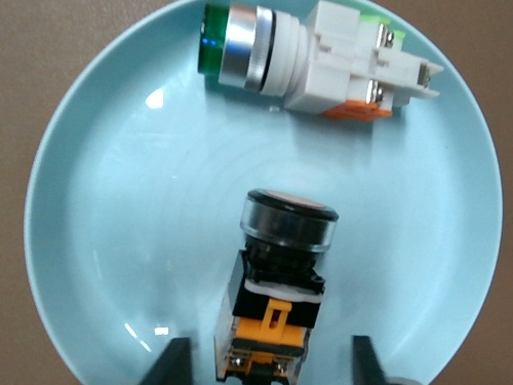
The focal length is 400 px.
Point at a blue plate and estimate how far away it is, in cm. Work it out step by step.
Pixel: (152, 156)
Edge pixels: (26, 213), (501, 213)
Size in the image = 501 − 26 = 475 px
Real size ≈ 18.2 cm
Distance from the camera = focal length × real size / size in the image = 400 × 18.2 / 475 = 15.3 cm
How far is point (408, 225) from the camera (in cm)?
18.0
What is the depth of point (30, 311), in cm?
15.0
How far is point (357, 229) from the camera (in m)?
0.17
